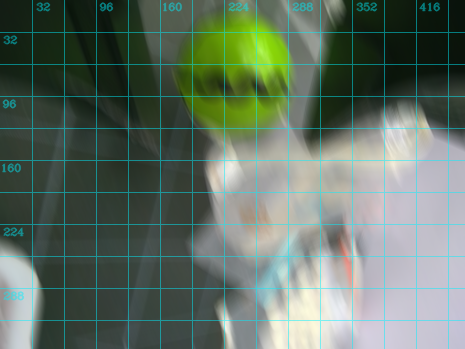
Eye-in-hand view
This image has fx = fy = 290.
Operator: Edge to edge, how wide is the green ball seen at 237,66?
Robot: I'd say 7.7 centimeters.
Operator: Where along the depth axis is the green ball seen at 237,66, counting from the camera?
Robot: Approximately 16.7 centimeters.
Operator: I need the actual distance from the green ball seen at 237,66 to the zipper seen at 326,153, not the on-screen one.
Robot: I get 7.2 centimeters.
